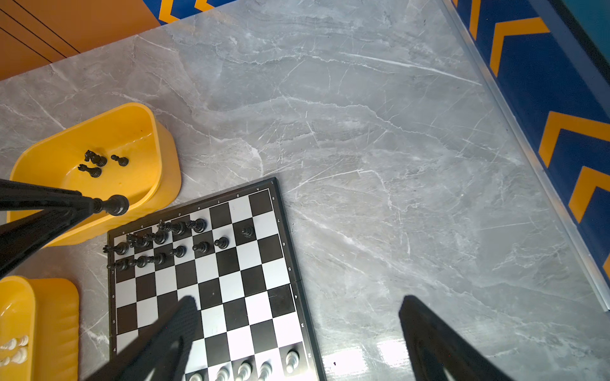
**The spot at pixel (282, 162) is how far from the camera? In centimeters, please. Return JSON.**
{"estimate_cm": 34.9}

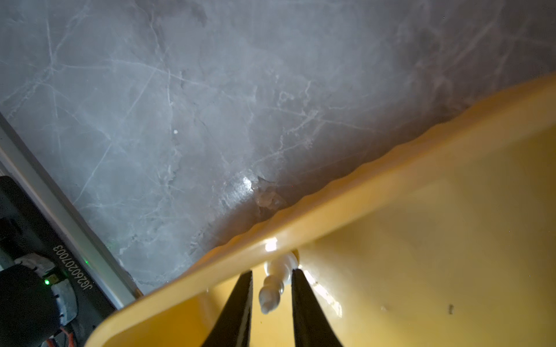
**The spot at pixel (281, 63) is how far from the camera? In centimeters, please. Return JSON.**
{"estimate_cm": 10.2}

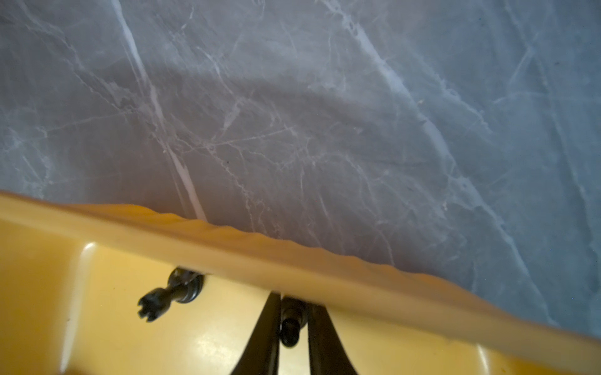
**The spot at pixel (315, 221) is how far from the camera? In centimeters, please. Return JSON.**
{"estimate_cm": 11.1}

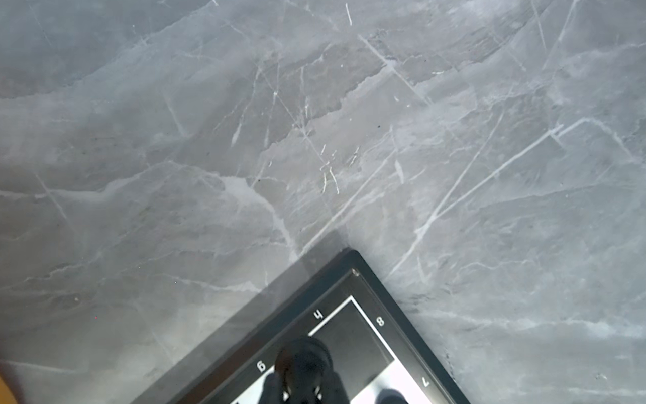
**The spot at pixel (505, 43) is how far from the camera? In centimeters, please. Return JSON.**
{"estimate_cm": 19.1}

